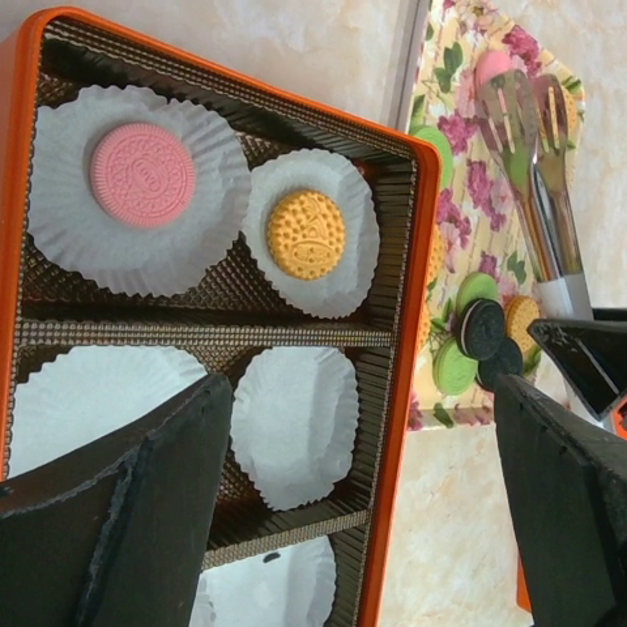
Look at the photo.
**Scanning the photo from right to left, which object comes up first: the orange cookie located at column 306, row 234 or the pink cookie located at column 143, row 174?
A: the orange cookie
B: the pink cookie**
A

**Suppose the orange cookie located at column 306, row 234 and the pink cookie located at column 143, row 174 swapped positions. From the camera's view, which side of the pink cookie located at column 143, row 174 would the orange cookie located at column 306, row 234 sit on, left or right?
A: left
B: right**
A

